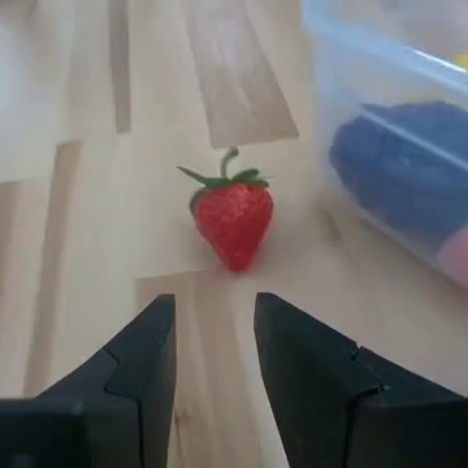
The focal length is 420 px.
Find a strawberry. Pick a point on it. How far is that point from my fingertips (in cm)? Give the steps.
Where the fingertips would meet: at (217, 309), depth ≈ 10.9 cm
Strawberry: at (230, 206), depth ≈ 16.8 cm
Ahead = object depth - fingertip depth = 16.8 - 10.9 = 5.9 cm
Right of the fingertips ≈ 1.1 cm
Down from the fingertips ≈ -3.1 cm
Distance = √(ahead² + right² + down²) = √(5.9² + 1.1² + (-3.1)²) = 6.8 cm
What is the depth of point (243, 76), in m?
0.264
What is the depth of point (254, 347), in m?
0.156
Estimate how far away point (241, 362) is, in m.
0.153
